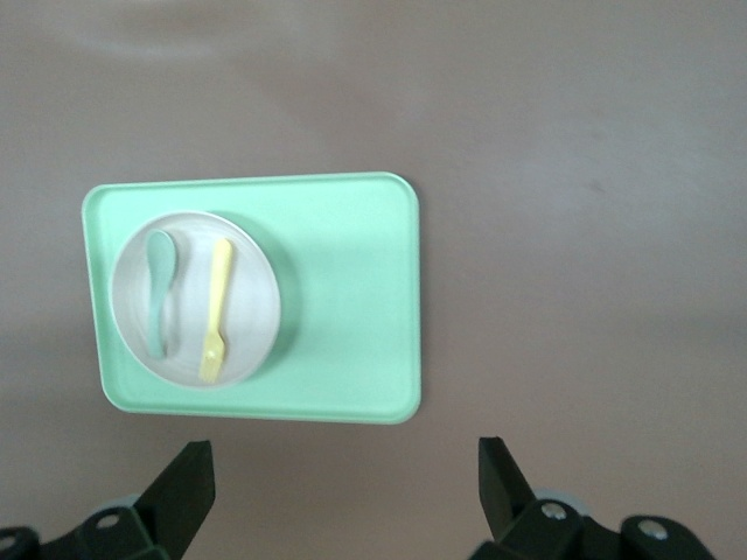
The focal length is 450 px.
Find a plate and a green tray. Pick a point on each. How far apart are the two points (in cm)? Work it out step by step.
Plate: at (250, 326), depth ≈ 50.1 cm
Green tray: at (339, 236), depth ≈ 47.6 cm
Gap across the image ≈ 14.0 cm
Depth gap = 50.1 - 47.6 = 2.5 cm
Straight-line distance = sqrt(gap across the image^2 + depth gap^2) = sqrt(14.0^2 + 2.5^2) = 14.2 cm
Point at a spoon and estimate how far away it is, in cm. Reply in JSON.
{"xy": [161, 250], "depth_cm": 49.6}
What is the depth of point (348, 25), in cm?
44.7
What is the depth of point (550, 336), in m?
0.459
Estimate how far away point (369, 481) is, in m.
0.511
